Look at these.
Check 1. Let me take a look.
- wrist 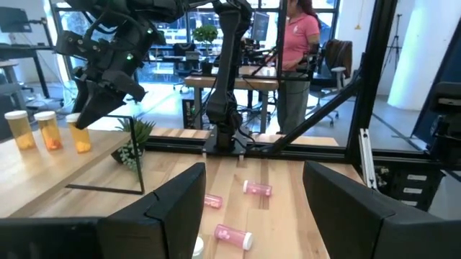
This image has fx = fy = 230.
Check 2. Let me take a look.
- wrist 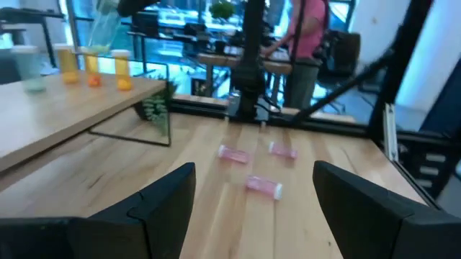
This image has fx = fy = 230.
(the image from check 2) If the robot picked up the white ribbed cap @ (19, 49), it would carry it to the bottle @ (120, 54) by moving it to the right in the frame.
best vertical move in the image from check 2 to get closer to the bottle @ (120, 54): up
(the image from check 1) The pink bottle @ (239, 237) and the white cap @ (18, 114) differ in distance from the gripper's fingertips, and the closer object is the pink bottle.
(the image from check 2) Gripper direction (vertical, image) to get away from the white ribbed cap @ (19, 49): down.
